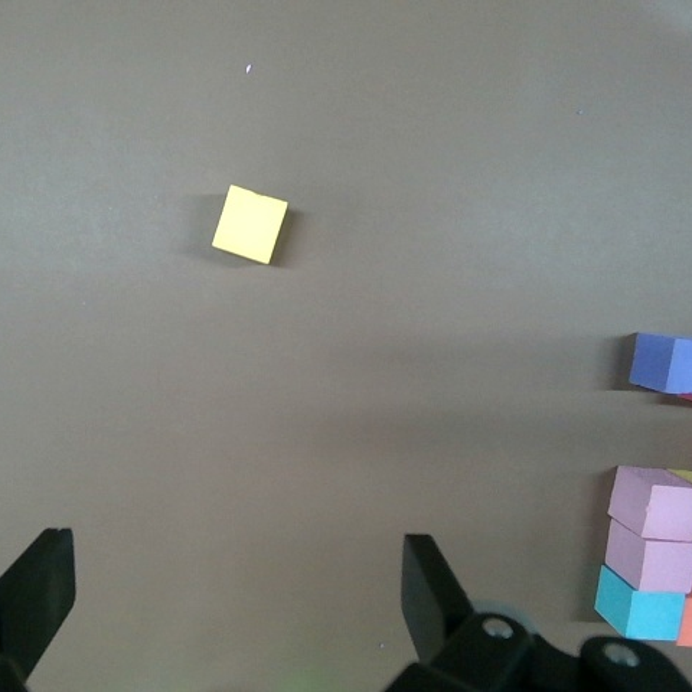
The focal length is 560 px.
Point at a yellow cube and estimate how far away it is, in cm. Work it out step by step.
Pixel: (251, 216)
Edge pixels: (239, 256), (258, 195)
Apparent size = √((258 − 239)² + (256 − 195)²) = 64 px
Physical size ≈ 6.2 cm
Depth = focal length × physical size / apparent size = 560 × 6.2 / 64 = 54.2 cm
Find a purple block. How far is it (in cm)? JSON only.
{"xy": [655, 503], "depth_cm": 60.3}
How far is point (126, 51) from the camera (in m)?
0.579
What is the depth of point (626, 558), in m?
0.638
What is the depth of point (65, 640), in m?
0.671
